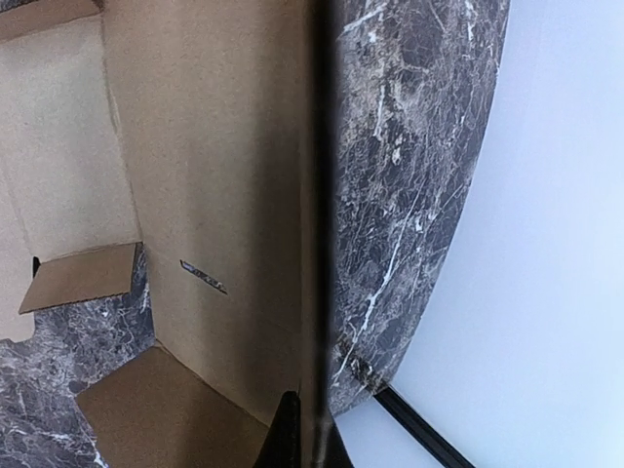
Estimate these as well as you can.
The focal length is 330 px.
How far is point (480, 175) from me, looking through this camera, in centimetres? 40.7cm.
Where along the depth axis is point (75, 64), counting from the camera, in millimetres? 125mm.
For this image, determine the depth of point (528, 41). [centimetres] 30.1cm.
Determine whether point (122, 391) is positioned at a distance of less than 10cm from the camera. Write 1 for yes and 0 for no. 0
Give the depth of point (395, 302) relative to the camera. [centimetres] 41.7cm.
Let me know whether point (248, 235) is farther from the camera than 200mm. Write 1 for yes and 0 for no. 0
